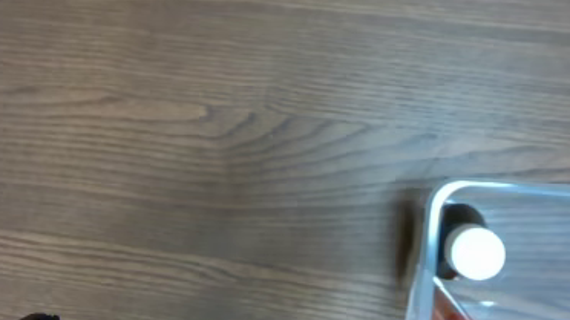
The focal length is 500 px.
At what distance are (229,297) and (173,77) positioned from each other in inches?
7.31

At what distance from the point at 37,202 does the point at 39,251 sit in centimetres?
4.1

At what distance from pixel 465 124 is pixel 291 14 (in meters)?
0.166

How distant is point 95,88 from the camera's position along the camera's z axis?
0.419m

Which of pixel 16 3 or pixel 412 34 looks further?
pixel 16 3

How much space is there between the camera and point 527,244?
0.386m

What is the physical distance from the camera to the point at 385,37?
40.3 centimetres

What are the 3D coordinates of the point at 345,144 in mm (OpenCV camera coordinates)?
(49, -12, 400)

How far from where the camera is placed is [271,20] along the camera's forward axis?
0.410 meters

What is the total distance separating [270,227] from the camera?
401mm

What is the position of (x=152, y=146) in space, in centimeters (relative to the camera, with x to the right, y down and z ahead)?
(-10.8, -1.1, 41.2)

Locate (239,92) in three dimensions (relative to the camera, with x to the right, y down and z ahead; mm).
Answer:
(-37, -55, 409)

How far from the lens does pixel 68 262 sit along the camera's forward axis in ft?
1.354

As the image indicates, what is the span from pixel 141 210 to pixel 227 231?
0.073 m

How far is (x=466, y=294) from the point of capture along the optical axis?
1.272 feet

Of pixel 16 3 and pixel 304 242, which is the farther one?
pixel 16 3

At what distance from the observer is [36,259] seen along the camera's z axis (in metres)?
0.415

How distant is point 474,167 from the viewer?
39.2 centimetres

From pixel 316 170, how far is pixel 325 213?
3.5cm

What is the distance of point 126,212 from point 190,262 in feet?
0.221
